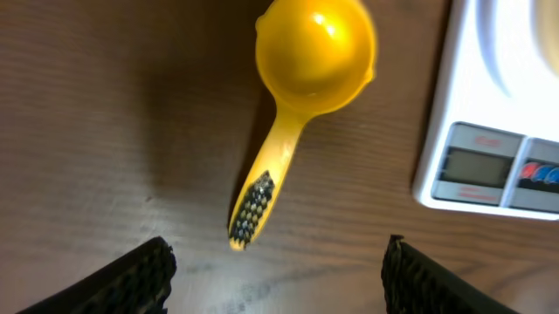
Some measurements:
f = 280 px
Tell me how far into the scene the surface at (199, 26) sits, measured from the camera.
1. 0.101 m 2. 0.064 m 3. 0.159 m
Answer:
3
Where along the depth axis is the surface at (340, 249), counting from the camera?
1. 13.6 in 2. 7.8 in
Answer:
2
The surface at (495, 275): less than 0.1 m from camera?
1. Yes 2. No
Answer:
2
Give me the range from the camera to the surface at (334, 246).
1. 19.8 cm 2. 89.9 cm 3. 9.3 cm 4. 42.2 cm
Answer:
1
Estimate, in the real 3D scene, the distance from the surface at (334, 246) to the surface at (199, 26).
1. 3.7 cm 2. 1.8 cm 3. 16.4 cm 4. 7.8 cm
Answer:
3
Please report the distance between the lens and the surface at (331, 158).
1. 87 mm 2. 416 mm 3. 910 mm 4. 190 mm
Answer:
4
